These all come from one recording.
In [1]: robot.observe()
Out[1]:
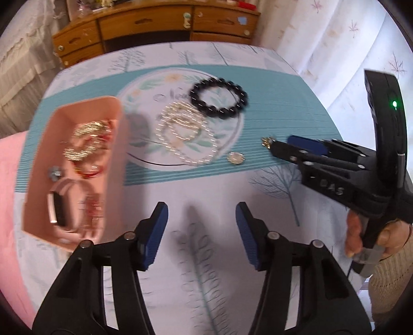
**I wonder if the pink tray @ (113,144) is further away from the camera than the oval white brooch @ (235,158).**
no

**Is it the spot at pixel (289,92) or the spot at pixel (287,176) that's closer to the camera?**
the spot at pixel (287,176)

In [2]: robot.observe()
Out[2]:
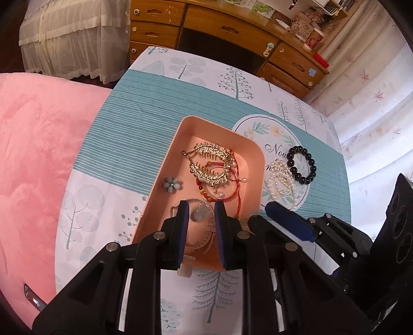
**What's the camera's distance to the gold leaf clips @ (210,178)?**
8.4 inches

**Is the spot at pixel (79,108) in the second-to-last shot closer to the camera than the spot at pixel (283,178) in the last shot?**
yes

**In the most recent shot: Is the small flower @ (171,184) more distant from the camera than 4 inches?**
yes

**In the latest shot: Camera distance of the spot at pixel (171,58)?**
12.4 inches

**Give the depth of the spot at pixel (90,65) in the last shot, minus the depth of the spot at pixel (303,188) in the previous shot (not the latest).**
23.4 inches

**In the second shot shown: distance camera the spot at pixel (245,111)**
12.0 inches

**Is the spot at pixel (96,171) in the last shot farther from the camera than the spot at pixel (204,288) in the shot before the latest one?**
yes

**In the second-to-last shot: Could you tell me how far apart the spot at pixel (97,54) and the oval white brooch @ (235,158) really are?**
38.9 inches

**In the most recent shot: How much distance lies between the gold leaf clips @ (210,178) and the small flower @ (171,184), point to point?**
2.1 inches

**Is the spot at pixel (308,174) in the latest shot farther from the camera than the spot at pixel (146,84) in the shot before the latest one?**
yes

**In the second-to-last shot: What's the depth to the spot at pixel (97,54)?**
23.6 inches

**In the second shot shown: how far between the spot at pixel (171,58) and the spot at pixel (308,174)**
16.2 inches

